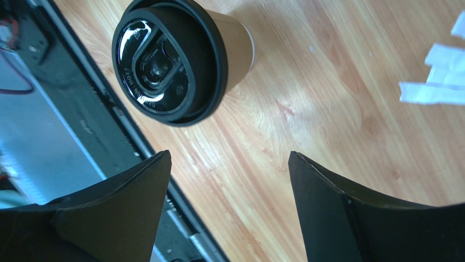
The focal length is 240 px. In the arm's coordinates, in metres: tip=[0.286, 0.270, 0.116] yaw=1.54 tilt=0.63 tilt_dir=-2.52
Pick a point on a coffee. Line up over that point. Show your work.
Coffee: pixel (169, 60)
Spot straight below the gripper: (271, 110)
Offset right in the picture ≈ -0.039 m
Offset up in the picture ≈ 0.058 m
Picture right, in the arm's axes = (cos(yaw), sin(yaw)) = (cos(1.54), sin(1.54)) = (0.031, 1.000)
Picture up, in the arm's axes = (-sin(yaw), cos(yaw)) = (-1.000, 0.031)
Move = offset right × picture right + offset up × picture up = -0.039 × (0.031, 1.000) + 0.058 × (-1.000, 0.031) = (-0.059, -0.037) m
Target = tip + move = (0.286, 0.270) + (-0.059, -0.037) = (0.227, 0.233) m
Length of the move = √((-0.059)² + (-0.037)²) = 0.070 m
Lined up before the move (within 0.02 m)? 0.070 ≥ 0.02, so no
